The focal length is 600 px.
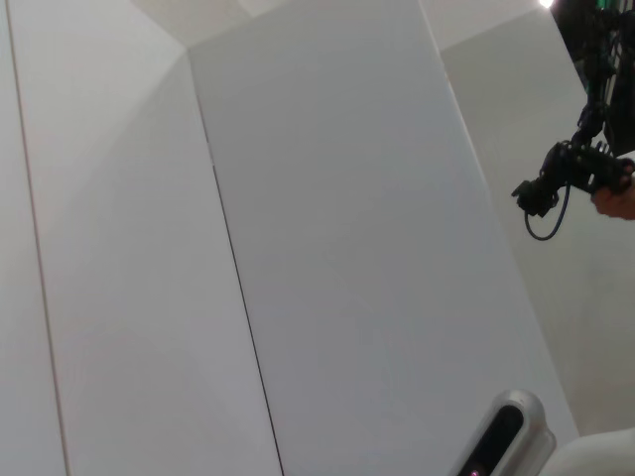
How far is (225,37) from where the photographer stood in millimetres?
1003

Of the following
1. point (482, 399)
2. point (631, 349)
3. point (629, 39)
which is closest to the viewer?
point (482, 399)

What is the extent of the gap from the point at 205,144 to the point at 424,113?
0.345 m

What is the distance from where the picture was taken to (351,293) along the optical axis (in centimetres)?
83.9

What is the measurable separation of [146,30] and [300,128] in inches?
10.73

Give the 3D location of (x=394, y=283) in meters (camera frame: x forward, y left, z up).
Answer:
(0.821, -0.113, -0.058)

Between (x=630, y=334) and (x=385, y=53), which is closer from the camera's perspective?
(x=385, y=53)

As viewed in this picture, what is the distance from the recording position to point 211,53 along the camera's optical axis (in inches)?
39.60

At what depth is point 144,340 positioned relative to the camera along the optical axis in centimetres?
64.5

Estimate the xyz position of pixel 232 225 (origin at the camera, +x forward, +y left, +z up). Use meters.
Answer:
(0.925, 0.120, 0.023)

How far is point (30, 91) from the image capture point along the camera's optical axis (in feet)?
2.036

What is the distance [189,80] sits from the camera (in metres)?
0.987

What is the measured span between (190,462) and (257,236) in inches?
14.13

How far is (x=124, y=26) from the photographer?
2.814 feet

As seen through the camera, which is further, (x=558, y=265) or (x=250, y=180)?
(x=558, y=265)

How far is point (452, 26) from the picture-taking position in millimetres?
2564

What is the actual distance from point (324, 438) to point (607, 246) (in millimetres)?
1649
